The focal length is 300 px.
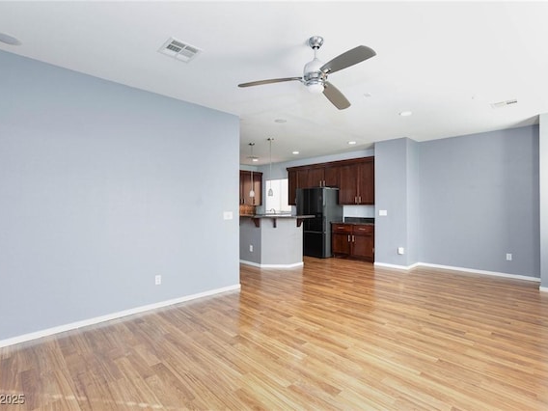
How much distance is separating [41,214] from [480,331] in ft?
14.6

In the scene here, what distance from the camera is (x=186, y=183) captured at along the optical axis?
3917mm

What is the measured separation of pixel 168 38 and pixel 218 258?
2.78 meters

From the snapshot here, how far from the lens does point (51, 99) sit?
293cm

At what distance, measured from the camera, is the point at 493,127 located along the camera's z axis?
5111 millimetres

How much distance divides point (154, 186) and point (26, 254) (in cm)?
138

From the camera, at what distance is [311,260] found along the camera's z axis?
22.8 ft

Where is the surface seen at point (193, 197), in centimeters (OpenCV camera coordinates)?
(-108, -11, 398)

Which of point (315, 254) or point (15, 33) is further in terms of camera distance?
point (315, 254)

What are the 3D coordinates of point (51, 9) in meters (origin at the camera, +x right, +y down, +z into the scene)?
(-1.58, -1.39, 2.12)

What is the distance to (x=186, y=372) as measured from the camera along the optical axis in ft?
7.28

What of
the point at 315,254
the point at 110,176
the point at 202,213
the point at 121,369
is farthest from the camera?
the point at 315,254

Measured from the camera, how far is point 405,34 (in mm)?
2371

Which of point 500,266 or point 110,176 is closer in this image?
point 110,176

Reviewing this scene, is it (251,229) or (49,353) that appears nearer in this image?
(49,353)

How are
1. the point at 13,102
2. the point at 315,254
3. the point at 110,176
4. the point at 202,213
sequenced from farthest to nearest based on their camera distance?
1. the point at 315,254
2. the point at 202,213
3. the point at 110,176
4. the point at 13,102

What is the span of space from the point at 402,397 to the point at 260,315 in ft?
5.76

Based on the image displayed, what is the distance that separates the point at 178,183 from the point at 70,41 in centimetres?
178

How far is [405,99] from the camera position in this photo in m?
3.81

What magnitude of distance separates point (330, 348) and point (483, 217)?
15.0 ft

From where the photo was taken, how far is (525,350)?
2.50 metres

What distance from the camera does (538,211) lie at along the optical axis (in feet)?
15.9

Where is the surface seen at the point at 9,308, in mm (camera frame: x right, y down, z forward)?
(-2367, 920, 2681)
